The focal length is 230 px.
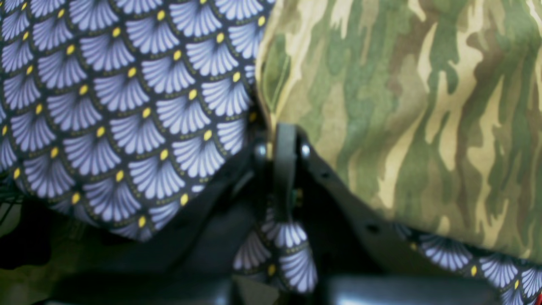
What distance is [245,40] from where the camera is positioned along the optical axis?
145 mm

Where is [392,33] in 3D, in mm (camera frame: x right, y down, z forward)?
(73, -76, 143)

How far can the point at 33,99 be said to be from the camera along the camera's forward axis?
0.135m

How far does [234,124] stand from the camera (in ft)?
0.458

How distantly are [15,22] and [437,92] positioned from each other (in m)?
0.266

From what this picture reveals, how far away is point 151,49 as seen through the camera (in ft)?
0.465

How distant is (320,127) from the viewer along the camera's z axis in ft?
0.434

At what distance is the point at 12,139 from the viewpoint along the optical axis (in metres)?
0.132

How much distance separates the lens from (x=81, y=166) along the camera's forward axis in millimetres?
132

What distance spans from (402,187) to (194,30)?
0.158 meters

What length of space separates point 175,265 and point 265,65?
112mm

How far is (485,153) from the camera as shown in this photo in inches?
5.49

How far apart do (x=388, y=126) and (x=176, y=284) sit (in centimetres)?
13.3

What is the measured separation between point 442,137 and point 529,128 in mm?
57

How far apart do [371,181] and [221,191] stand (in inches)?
3.64

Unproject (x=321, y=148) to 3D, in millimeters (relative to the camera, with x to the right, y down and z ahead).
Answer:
(26, -4, 130)

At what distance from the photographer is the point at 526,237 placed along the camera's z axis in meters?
0.135

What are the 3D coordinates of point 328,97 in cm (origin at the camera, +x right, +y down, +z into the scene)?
(3.1, -3.4, 13.6)
